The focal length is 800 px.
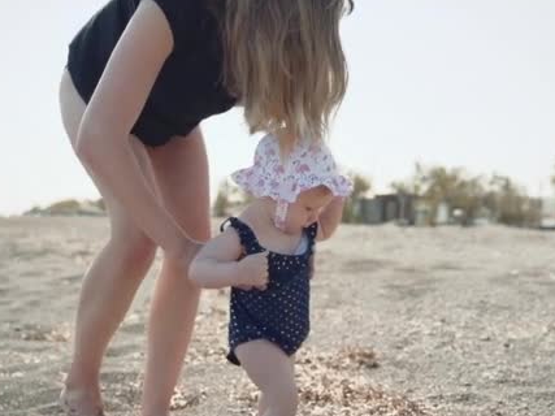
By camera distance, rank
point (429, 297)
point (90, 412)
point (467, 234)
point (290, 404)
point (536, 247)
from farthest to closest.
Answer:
point (467, 234) → point (536, 247) → point (429, 297) → point (90, 412) → point (290, 404)

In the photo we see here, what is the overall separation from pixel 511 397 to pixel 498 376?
0.43m

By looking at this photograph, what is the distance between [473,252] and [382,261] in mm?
2371

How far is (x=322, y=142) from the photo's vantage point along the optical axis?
2283mm

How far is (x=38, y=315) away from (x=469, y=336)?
10.9 ft

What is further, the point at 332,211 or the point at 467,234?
the point at 467,234

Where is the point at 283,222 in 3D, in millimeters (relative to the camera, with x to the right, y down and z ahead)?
(19, 42, 2260)

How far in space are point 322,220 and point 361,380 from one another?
175 centimetres

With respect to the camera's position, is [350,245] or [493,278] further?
[350,245]

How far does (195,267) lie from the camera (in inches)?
84.5

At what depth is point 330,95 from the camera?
2.25 meters

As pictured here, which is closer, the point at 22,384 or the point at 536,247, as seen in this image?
the point at 22,384

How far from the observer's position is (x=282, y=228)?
2.27m

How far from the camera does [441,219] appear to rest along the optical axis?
3981 cm

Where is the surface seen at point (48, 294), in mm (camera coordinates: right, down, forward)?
(-2167, 819, 7613)

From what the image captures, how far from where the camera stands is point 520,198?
4391 centimetres

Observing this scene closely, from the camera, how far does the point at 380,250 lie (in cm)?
1312

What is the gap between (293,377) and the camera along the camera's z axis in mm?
2221

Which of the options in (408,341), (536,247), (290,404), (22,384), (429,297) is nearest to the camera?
(290,404)

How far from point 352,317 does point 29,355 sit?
2.58m

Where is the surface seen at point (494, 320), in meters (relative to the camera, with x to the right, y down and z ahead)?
(1.61, 0.83, 5.85)

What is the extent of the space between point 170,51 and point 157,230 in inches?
19.5

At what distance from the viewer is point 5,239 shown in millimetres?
17186
